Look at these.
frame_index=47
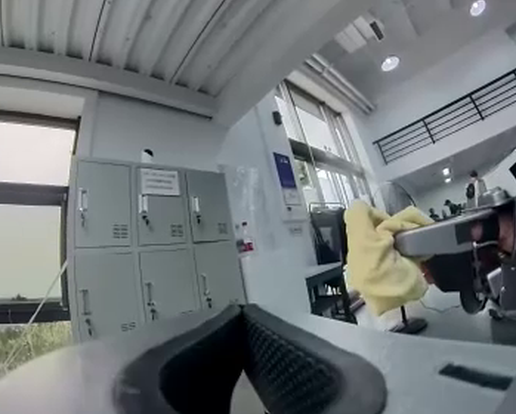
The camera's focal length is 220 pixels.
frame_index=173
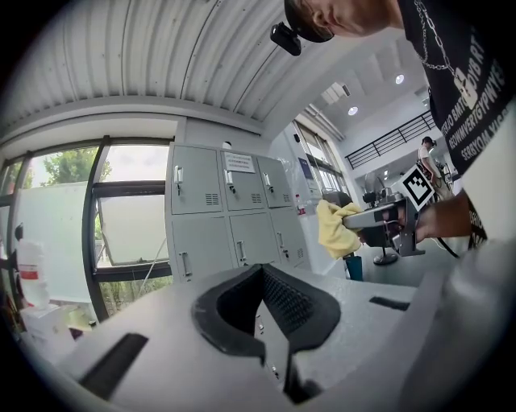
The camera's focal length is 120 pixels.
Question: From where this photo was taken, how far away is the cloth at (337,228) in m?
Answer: Roughly 0.20 m.

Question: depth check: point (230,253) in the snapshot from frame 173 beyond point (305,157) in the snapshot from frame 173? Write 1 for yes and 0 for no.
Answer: 0

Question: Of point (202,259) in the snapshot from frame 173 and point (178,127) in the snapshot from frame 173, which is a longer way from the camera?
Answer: Point (178,127) in the snapshot from frame 173 is deeper.

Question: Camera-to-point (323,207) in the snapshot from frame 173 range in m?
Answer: Maybe 0.22 m.

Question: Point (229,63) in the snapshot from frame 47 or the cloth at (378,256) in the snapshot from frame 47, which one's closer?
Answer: The cloth at (378,256) in the snapshot from frame 47 is the nearer one.

